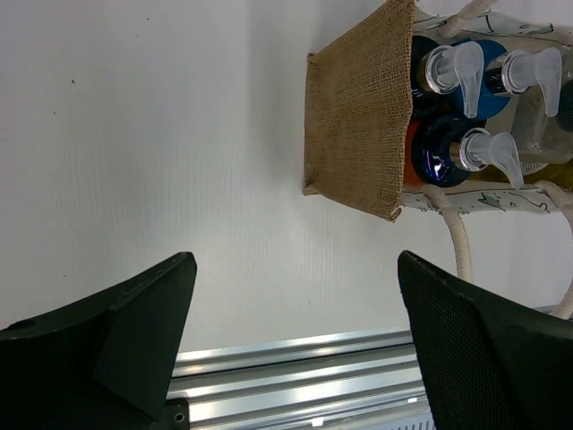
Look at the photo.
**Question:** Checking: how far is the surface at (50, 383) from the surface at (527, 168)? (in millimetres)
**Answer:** about 312mm

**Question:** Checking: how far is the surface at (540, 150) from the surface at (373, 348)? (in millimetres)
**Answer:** about 288mm

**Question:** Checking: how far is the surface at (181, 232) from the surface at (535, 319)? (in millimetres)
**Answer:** about 305mm

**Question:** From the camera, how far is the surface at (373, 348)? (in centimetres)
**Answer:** about 42.6cm

